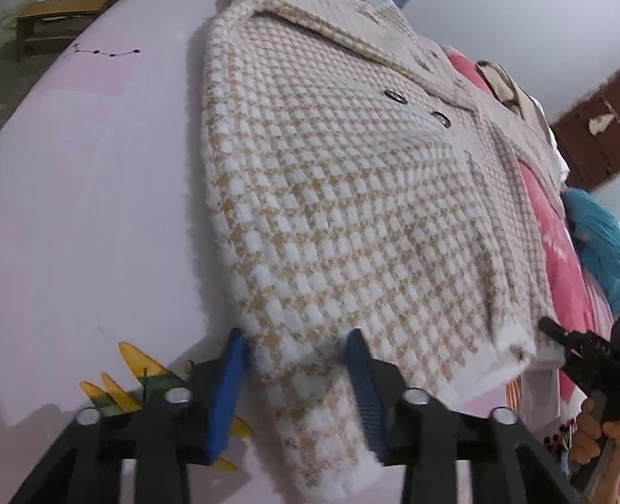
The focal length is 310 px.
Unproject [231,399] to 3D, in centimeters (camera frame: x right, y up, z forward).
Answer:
(-2.2, -4.1, 7.8)

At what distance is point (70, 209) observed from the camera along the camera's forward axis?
0.10m

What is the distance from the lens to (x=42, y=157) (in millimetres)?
95

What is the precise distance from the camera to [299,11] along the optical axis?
0.20 metres

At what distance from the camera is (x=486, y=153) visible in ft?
1.07

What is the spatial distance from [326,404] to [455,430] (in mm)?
53

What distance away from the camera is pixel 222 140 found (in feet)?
0.40

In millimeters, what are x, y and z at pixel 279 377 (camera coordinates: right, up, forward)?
(-10, -43, 99)

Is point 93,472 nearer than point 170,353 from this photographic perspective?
Yes

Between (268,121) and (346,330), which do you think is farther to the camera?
(268,121)

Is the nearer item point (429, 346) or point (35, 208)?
point (35, 208)

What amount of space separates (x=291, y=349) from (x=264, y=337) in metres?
0.01

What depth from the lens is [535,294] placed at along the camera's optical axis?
0.860 ft

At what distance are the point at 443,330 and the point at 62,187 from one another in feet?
0.61

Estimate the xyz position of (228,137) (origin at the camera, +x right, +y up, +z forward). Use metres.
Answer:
(-0.035, 0.050, 0.124)

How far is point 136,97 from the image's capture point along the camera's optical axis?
12.6cm

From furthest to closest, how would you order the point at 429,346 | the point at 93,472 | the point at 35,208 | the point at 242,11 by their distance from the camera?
the point at 242,11 > the point at 429,346 > the point at 35,208 > the point at 93,472

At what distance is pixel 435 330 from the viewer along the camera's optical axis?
0.436 ft

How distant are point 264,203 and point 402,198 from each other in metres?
0.07

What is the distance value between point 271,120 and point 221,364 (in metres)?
0.12

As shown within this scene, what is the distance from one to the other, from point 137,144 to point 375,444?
15.1 cm

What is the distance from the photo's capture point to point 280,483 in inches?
3.90

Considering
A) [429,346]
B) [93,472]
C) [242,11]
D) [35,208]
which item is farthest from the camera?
[242,11]
